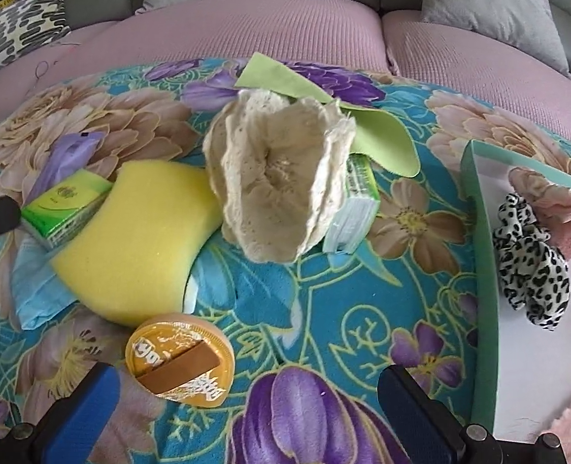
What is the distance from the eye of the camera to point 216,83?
0.306 metres

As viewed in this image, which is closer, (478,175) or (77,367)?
(77,367)

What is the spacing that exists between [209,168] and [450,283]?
0.151 m

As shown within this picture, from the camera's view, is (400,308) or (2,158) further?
(2,158)

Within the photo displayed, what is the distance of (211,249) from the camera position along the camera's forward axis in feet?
0.591

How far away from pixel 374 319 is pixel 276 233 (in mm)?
68

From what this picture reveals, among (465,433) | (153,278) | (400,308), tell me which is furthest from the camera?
(400,308)

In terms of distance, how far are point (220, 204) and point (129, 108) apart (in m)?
0.217

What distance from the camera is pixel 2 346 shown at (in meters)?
0.140

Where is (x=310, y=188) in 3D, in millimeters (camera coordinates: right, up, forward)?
(11, 19, 131)

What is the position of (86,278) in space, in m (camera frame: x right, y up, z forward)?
(-0.099, -0.021, 0.132)

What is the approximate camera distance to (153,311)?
130mm

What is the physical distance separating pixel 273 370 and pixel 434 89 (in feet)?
1.104

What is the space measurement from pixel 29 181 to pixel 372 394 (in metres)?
0.342

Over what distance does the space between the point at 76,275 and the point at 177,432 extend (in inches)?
3.74

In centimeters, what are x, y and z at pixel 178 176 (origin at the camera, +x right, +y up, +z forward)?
(-6.0, 3.3, 16.9)

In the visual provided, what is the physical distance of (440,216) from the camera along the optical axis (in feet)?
0.639

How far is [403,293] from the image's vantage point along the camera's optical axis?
0.164 m

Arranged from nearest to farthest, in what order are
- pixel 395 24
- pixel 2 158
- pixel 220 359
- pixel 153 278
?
pixel 220 359 → pixel 153 278 → pixel 2 158 → pixel 395 24

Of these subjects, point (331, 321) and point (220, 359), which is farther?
point (331, 321)

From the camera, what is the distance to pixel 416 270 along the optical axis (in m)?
0.172

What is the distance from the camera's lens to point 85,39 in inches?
26.33

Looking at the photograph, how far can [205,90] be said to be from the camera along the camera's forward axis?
0.299m
